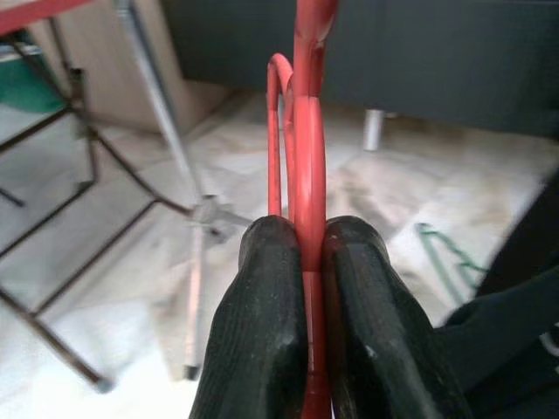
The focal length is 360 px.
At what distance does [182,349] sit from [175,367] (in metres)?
0.04

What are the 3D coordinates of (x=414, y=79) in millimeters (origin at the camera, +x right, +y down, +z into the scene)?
(350, -345, 946)

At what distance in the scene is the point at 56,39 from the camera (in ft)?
2.28

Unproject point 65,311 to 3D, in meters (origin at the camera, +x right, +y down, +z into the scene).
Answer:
(-0.549, 0.258, 0.887)

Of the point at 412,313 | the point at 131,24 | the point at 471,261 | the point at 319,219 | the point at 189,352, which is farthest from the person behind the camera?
the point at 471,261

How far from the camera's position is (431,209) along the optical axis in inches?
40.15

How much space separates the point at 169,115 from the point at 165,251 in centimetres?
50.7

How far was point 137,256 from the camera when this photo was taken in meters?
0.99

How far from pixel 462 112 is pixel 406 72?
184 mm

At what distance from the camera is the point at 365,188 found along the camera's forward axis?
1.11 m

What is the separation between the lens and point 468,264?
0.89 m

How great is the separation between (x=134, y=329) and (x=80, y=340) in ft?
0.41

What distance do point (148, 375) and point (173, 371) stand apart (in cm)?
5.4

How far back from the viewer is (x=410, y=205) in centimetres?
104.1

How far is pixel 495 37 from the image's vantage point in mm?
826

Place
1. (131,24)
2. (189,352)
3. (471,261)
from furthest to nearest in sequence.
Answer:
(471,261)
(189,352)
(131,24)

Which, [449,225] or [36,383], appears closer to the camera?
[36,383]

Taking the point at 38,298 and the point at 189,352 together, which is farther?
the point at 38,298

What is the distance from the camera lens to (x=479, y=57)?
0.86 meters

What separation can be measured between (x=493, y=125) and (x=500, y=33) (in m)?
0.22

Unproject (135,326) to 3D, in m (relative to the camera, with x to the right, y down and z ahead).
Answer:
(-0.355, 0.284, 0.847)

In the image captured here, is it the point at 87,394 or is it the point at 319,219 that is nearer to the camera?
the point at 319,219

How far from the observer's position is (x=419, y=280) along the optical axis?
0.87m
